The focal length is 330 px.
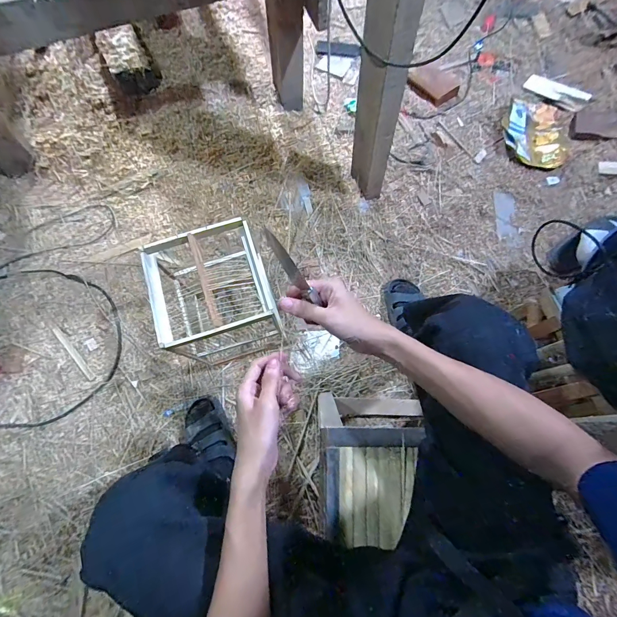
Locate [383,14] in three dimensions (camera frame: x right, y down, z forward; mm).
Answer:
(143, -560, 633)

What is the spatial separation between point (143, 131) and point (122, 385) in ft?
2.739

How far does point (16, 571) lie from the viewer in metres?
0.767

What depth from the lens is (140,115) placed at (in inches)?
43.76

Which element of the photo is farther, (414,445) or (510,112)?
(510,112)

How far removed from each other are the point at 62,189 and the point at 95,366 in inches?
24.53

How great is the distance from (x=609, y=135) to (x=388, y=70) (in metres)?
0.946

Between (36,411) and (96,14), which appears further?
(36,411)

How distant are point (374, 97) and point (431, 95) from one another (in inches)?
27.33

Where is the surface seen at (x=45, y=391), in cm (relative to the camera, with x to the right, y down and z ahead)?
(-72.8, 23.0, 92.0)

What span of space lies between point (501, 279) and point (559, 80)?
34.35 inches

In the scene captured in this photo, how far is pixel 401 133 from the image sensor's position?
3.979 feet

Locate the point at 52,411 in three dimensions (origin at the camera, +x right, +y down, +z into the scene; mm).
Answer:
(-696, 280, 904)

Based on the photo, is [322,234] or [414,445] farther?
[322,234]

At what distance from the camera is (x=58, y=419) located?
2.940 ft

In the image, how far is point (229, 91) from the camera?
116.2cm

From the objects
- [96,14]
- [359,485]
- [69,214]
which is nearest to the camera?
[359,485]

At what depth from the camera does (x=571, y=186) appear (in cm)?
111.8

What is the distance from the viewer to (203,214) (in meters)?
1.083

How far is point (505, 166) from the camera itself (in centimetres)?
115.6

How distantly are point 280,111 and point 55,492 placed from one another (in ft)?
4.367

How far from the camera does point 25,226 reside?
108.1 cm

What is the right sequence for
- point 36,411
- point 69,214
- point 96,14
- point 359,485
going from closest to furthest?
point 359,485 → point 96,14 → point 36,411 → point 69,214
